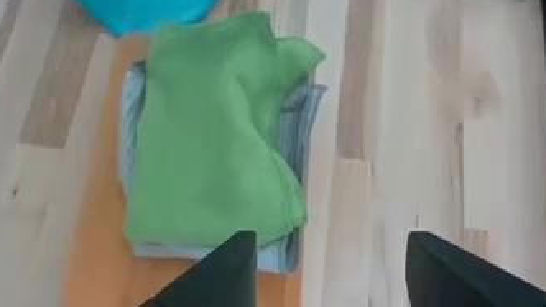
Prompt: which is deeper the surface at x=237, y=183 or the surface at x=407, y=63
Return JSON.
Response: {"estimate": "surface at x=407, y=63"}

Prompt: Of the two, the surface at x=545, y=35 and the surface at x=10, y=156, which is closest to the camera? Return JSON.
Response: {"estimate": "surface at x=10, y=156"}

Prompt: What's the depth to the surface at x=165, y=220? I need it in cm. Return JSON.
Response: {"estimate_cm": 43.6}

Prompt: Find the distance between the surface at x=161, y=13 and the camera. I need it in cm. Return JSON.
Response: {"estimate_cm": 57.6}

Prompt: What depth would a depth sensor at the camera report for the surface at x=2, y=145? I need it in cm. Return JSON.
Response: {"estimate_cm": 51.8}

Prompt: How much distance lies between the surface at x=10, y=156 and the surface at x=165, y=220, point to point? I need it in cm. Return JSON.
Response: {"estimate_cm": 19.0}

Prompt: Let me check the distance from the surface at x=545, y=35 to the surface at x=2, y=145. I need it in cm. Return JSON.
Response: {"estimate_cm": 59.1}

